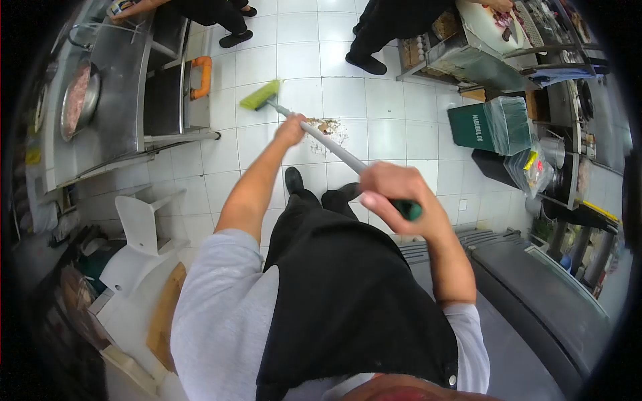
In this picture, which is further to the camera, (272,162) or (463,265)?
(272,162)

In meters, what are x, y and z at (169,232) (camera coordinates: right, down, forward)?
(-1.383, 0.274, 1.443)

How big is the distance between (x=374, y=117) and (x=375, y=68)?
14.72 inches

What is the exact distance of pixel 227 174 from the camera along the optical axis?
1.326m

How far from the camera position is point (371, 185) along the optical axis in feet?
0.864

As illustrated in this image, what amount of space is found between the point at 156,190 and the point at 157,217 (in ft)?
0.816

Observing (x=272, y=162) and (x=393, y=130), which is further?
(x=393, y=130)

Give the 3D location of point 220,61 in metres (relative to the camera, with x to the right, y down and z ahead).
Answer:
(-0.768, -1.040, 1.113)

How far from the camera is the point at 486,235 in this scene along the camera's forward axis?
1385 millimetres

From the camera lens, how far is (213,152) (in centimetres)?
129.3

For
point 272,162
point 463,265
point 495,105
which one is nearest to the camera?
point 463,265

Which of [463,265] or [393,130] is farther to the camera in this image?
[393,130]

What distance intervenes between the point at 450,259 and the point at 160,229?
2053 millimetres

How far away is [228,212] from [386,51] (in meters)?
1.552

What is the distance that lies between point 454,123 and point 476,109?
0.313 metres

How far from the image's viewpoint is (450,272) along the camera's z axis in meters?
0.294

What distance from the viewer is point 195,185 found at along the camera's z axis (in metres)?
1.354

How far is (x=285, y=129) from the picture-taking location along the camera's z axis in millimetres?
567

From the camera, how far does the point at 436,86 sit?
130.1cm

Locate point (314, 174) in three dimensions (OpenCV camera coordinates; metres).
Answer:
(-0.067, -0.188, 1.391)

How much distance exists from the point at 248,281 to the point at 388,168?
230mm

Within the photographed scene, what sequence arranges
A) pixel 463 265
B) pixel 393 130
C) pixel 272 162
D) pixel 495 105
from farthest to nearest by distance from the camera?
pixel 393 130 → pixel 495 105 → pixel 272 162 → pixel 463 265

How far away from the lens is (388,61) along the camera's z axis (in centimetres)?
121.0
